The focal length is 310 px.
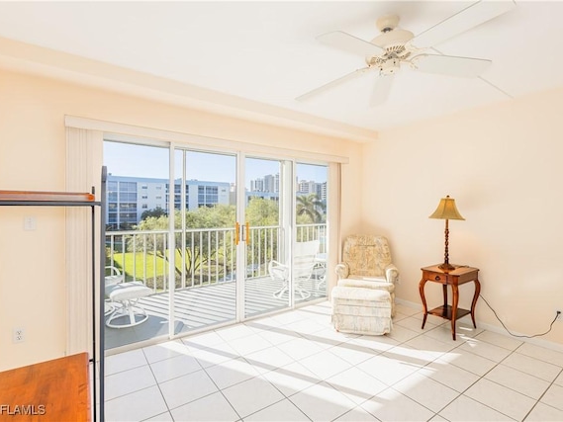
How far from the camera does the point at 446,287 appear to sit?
338 centimetres

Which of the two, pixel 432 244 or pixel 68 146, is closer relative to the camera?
pixel 68 146

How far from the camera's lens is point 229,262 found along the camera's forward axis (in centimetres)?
369

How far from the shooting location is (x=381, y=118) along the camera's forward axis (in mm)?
3709

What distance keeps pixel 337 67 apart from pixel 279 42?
1.87ft

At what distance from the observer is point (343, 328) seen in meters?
3.26

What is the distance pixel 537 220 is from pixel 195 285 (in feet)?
12.1

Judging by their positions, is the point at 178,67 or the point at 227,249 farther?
the point at 227,249

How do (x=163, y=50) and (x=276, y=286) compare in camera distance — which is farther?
(x=276, y=286)

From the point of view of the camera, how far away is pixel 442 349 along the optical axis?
285 centimetres

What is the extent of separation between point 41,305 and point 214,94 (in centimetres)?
230

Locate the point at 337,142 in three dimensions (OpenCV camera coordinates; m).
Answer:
(0.82, -0.99, 4.38)

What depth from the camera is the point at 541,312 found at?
2.86 m

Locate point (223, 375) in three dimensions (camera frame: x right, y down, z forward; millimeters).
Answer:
(-469, 1332, 2497)

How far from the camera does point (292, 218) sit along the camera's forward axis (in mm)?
4095

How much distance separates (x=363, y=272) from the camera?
417 centimetres

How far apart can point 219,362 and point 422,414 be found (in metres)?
1.65

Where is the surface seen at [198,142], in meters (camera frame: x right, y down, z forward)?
(-0.86, -0.71, 3.20)

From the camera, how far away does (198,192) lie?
3367 millimetres

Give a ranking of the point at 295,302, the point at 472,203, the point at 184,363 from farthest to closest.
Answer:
the point at 295,302 → the point at 472,203 → the point at 184,363

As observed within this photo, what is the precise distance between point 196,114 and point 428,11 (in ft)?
7.49

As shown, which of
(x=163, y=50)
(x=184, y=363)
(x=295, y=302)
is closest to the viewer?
(x=163, y=50)

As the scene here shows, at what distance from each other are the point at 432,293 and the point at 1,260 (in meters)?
4.31
